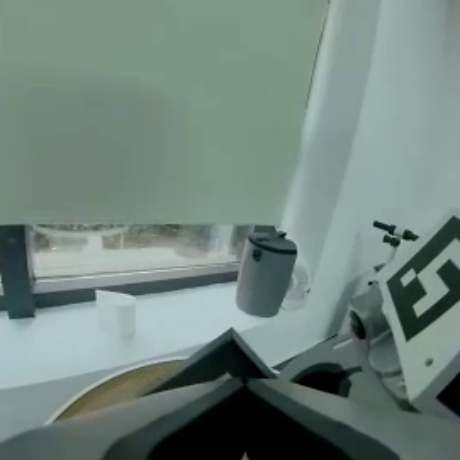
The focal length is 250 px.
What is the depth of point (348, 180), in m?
0.939
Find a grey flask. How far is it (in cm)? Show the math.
Pixel: (269, 274)
Opposite edges: (240, 267), (292, 276)
Span in the image = √((292 − 240)² + (276 − 267)²) = 53 px
Actual span ≈ 19.7 cm
Depth = focal length × actual span ÷ span in the image = 250 × 19.7 ÷ 53 = 92.9 cm
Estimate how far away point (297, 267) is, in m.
1.060
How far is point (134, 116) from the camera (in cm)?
59.3
